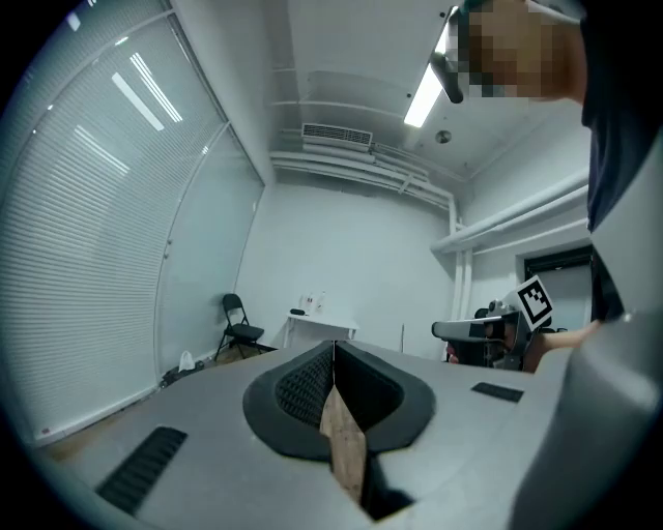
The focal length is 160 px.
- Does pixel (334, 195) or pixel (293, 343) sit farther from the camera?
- Pixel (334, 195)
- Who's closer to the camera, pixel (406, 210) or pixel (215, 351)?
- Pixel (215, 351)
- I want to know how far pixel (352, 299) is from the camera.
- Roughly 2.20 m
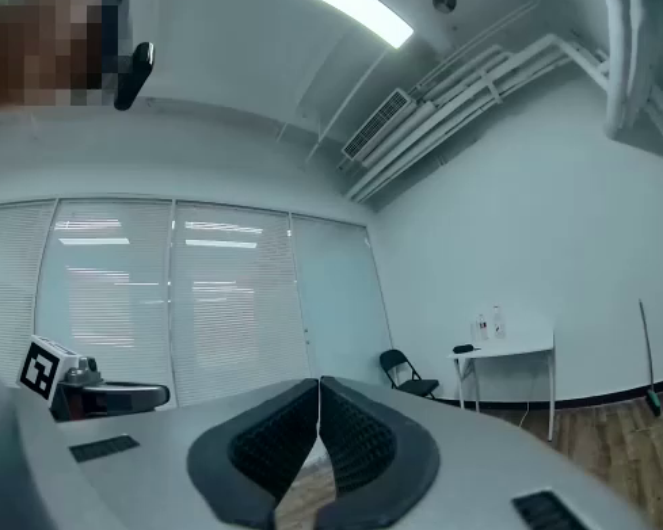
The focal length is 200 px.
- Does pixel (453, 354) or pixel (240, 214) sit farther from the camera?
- Pixel (240, 214)
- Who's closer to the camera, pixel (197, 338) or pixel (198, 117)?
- Pixel (197, 338)
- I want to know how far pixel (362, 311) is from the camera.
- Roughly 2.27 m
